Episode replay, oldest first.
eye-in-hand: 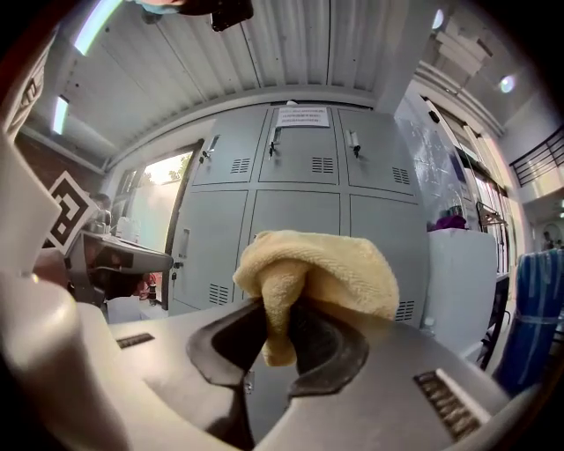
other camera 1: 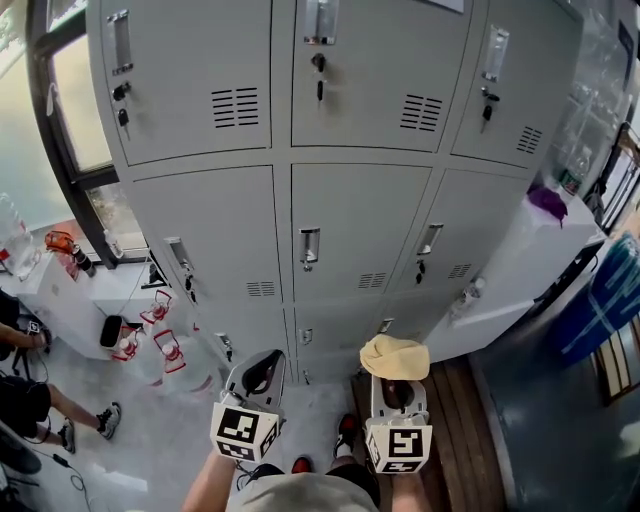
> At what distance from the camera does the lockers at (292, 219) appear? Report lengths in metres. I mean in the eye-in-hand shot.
0.379 meters
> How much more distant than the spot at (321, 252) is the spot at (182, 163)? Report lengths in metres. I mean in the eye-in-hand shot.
1.419 meters
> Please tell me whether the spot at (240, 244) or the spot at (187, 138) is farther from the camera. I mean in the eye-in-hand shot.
the spot at (187, 138)
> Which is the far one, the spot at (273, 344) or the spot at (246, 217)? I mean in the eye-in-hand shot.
the spot at (246, 217)
